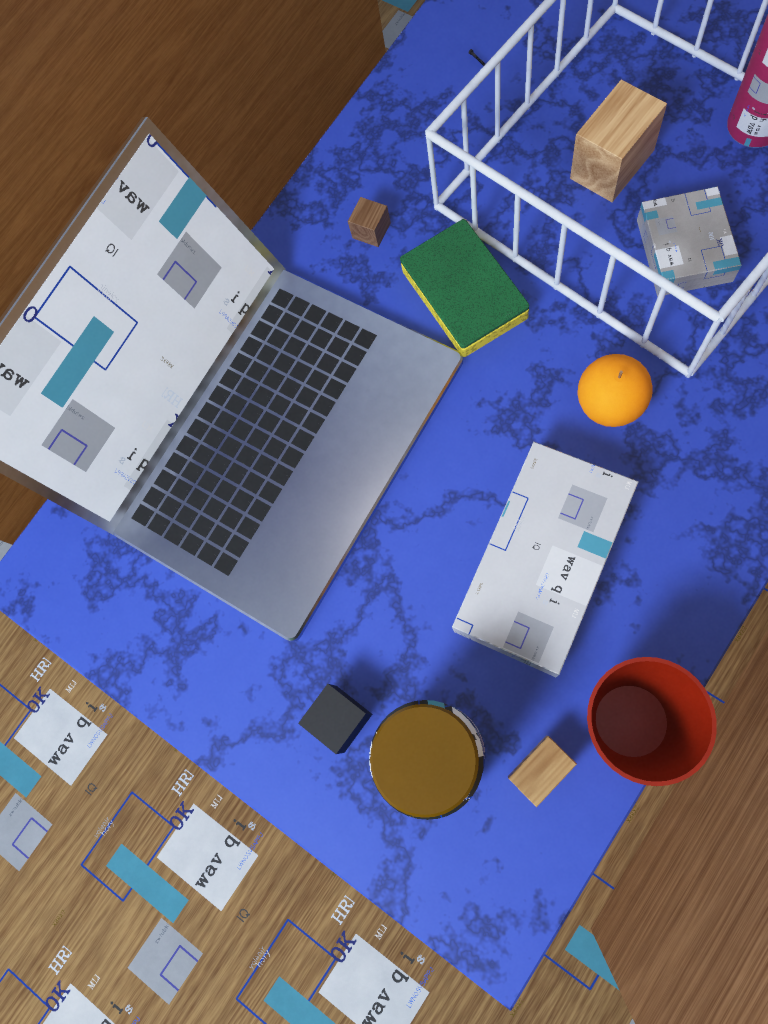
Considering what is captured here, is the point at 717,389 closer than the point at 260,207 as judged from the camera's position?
Yes

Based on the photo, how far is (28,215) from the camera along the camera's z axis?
91.2cm

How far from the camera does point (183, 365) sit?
75.4 centimetres

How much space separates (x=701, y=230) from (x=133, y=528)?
58.3 centimetres

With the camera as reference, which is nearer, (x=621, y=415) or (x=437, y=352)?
(x=621, y=415)

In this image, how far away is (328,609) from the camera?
2.369 ft

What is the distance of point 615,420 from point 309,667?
338 millimetres

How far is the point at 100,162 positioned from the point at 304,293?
36.5 centimetres

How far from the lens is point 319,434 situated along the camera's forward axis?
0.752 m

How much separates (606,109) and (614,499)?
36.1cm

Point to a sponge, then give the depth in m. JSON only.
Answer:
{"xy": [464, 287], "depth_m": 0.756}

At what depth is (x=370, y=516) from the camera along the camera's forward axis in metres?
0.730

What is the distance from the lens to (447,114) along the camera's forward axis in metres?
0.707

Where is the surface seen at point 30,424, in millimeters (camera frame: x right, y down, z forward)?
(-290, -72, 670)

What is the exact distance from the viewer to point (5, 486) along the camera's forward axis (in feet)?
3.689

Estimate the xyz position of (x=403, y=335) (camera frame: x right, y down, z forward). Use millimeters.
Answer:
(18, -166, 766)

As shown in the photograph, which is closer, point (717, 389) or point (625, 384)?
point (625, 384)

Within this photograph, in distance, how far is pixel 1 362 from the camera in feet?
2.095

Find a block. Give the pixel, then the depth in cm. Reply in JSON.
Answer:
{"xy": [335, 719], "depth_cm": 65.8}
